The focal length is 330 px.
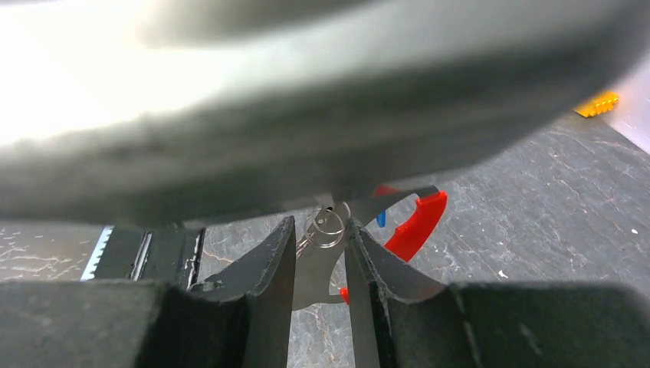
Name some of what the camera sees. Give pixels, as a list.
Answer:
- keyring [328,244]

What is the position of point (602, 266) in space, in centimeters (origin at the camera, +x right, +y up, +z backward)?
(33.0, -9.6, -38.7)

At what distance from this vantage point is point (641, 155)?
53.6cm

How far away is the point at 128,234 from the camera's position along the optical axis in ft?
1.39

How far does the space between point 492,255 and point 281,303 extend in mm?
376

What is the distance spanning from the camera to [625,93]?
0.60 metres

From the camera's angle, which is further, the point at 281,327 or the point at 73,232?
the point at 73,232

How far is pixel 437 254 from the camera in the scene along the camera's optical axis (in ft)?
1.32

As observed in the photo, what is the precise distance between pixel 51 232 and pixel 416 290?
1.708 feet

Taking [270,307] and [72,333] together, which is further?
[270,307]

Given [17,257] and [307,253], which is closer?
[307,253]

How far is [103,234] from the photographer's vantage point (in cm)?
42.6

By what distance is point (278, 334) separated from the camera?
0.09 m

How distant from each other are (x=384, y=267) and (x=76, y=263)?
443 millimetres

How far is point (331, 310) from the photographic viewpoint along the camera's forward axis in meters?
0.35

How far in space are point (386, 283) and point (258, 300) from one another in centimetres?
3.0

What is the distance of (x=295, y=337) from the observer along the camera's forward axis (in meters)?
0.33

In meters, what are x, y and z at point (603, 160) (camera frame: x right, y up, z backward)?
(0.451, 0.039, -0.529)
